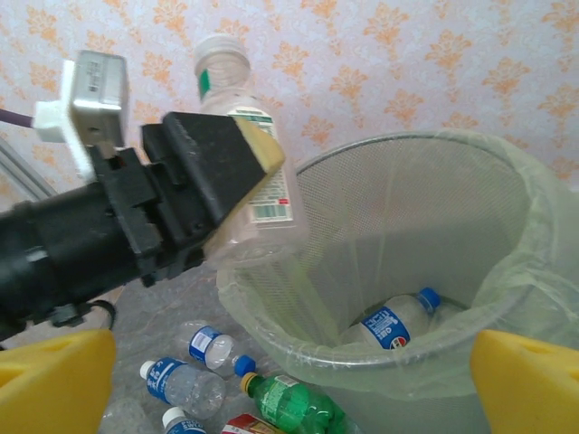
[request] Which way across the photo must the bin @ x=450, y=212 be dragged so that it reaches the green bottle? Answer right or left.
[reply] left
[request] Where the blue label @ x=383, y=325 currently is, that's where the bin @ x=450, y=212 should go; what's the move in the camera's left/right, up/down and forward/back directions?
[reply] left: 5.5cm; down: 15.0cm; forward: 7.9cm
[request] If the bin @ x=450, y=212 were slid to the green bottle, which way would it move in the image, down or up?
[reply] down
